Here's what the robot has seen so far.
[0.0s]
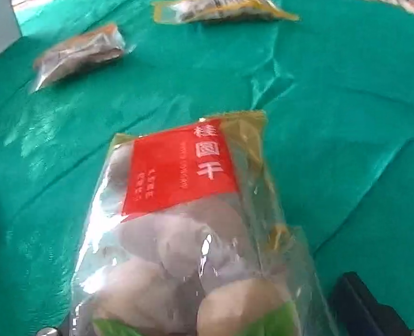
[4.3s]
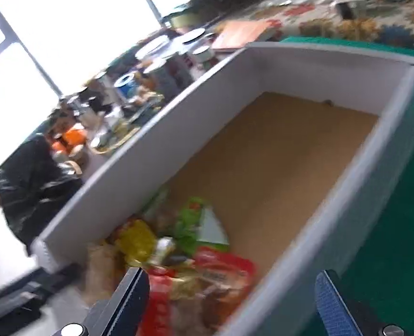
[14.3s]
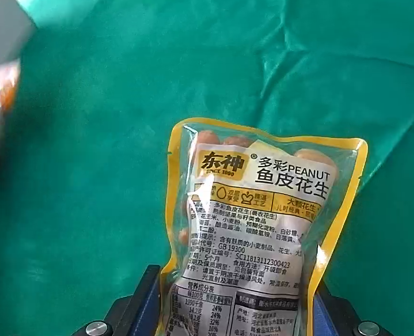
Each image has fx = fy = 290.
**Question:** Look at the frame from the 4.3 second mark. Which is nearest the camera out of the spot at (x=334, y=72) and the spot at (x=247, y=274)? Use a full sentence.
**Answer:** Weighing the spot at (x=334, y=72) against the spot at (x=247, y=274) for camera distance, the nearer is the spot at (x=247, y=274).

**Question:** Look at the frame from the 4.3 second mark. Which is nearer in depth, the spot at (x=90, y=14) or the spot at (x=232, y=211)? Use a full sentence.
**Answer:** Out of the spot at (x=90, y=14) and the spot at (x=232, y=211), closest to the camera is the spot at (x=232, y=211).

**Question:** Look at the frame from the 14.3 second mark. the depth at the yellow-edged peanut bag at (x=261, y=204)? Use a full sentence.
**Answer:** The estimated depth of the yellow-edged peanut bag at (x=261, y=204) from the camera is 10.3 centimetres.

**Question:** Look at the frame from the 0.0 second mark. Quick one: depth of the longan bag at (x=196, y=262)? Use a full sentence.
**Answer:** The z-distance from the camera to the longan bag at (x=196, y=262) is 7.0 centimetres.

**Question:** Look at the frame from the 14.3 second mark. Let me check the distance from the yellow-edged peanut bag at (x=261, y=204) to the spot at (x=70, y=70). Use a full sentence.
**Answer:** Going straight from the yellow-edged peanut bag at (x=261, y=204) to the spot at (x=70, y=70) covers 25.3 centimetres.

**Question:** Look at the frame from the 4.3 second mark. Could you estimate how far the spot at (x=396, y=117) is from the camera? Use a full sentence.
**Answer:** The distance between the camera and the spot at (x=396, y=117) comes out to 21.2 centimetres.

